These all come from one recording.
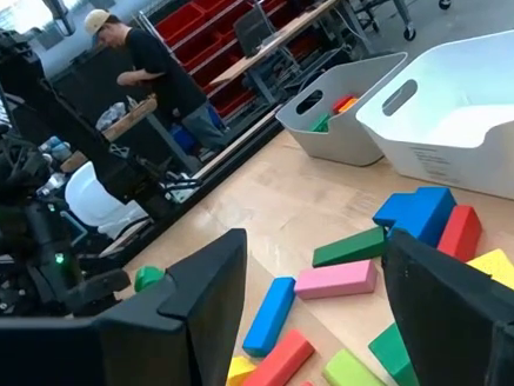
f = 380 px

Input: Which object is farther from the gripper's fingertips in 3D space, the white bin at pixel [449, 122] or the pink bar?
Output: The white bin.
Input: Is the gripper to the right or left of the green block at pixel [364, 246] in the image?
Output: Left.
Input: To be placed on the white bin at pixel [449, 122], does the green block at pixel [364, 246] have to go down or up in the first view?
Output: Up.
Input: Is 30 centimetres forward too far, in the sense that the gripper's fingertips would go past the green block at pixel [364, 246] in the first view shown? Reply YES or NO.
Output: YES.
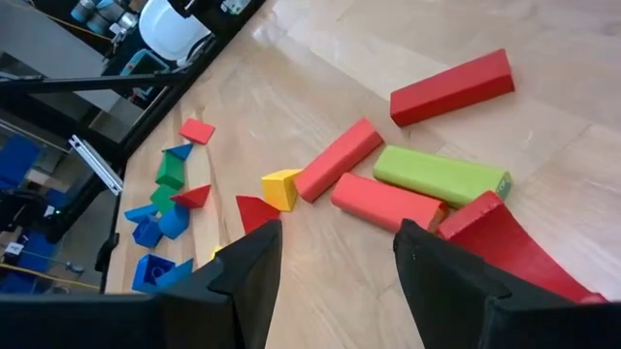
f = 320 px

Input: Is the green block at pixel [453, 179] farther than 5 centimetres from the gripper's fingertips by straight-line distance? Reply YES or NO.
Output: YES.
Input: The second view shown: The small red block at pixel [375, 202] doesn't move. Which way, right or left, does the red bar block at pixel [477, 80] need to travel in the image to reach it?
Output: Left.
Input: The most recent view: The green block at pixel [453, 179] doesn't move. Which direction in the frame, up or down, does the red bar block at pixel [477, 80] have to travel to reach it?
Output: Down.
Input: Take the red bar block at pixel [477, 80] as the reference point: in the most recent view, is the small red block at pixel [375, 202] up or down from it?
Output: Down.
